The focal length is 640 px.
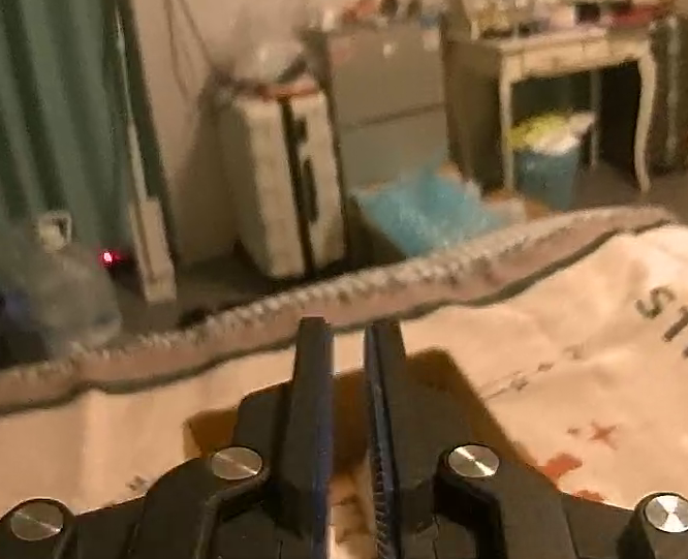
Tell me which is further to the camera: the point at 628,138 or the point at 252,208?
the point at 628,138

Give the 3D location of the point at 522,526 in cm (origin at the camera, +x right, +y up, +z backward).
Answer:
(2.2, -3.1, -7.3)

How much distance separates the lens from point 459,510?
0.270ft

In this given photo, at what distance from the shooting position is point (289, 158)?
1.90 m

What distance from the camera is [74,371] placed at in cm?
66.1

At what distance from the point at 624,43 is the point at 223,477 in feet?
8.08

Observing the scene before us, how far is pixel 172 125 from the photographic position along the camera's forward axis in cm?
213.1

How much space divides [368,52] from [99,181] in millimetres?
1069

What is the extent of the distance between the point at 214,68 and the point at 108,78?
37.8cm

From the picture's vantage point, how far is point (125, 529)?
7.8 cm

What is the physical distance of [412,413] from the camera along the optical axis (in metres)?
0.10

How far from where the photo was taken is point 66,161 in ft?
6.83

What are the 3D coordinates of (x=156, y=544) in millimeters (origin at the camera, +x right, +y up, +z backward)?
(-23, -34, -72)

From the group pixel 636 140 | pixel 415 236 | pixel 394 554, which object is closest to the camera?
pixel 394 554

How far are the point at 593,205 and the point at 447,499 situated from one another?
7.963 feet

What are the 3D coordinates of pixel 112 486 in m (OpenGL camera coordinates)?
(-0.206, -0.193, -0.532)

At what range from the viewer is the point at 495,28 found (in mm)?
2111

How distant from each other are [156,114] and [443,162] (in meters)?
1.00

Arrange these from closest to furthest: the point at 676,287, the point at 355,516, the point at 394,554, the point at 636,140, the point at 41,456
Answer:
the point at 394,554 → the point at 355,516 → the point at 41,456 → the point at 676,287 → the point at 636,140

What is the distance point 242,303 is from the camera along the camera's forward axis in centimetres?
208.8

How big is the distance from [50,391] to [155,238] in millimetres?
1582

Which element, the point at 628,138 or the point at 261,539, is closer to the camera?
the point at 261,539

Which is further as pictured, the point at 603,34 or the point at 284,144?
the point at 603,34
